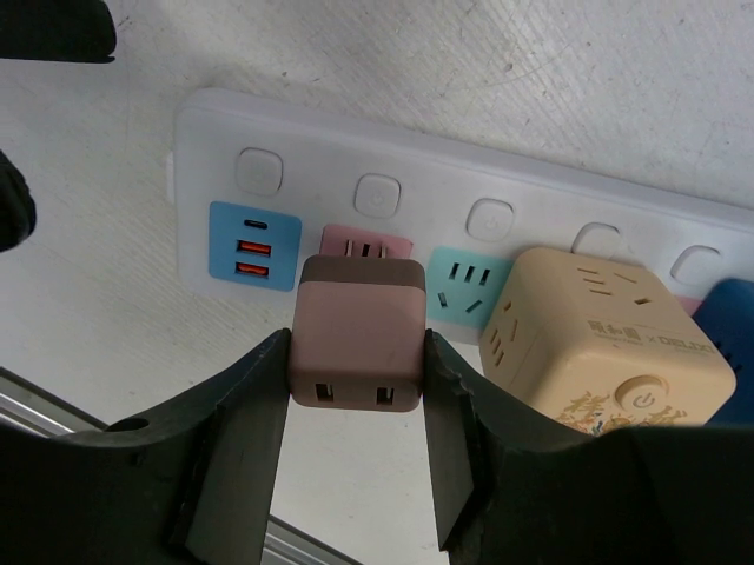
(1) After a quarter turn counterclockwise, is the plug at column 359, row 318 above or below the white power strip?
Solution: Below.
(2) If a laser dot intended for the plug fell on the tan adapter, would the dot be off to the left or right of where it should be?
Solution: Right.
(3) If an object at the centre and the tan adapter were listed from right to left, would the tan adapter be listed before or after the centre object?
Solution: Before.
